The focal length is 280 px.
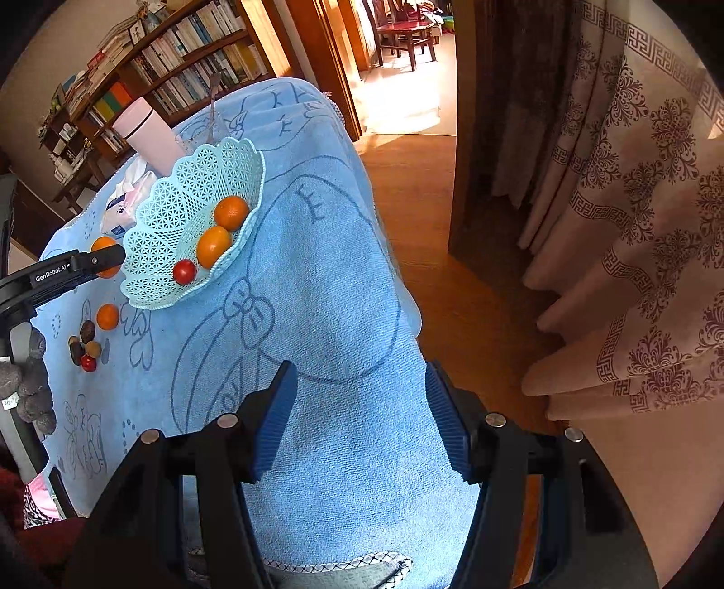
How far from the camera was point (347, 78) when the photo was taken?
1055mm

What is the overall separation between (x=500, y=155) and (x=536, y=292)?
0.495 meters

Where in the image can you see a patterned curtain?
(634,227)

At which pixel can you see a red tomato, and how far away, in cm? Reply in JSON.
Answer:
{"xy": [183, 272], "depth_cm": 25.1}

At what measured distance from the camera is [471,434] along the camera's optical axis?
71 millimetres

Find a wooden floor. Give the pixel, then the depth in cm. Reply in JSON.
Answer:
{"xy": [461, 298], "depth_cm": 88.1}

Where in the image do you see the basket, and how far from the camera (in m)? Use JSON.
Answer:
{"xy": [181, 213], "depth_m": 0.303}

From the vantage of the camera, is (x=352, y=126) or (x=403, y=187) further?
(x=352, y=126)

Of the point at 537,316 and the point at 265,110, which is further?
the point at 537,316

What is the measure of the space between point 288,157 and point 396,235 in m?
0.788

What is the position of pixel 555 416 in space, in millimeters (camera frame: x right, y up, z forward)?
(561, -339, 591)

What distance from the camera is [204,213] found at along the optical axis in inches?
11.90

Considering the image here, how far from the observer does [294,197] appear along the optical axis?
0.818ft

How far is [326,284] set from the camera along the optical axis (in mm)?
201

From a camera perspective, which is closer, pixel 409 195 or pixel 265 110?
pixel 265 110

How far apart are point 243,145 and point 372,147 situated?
4.079 feet

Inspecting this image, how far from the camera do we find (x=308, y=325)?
0.202 m

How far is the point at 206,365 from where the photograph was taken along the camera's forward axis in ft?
0.755

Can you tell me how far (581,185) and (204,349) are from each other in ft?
2.253

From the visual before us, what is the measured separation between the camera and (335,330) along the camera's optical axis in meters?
0.188

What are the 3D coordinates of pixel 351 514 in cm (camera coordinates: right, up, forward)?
(-0.5, -15.0, 15.0)
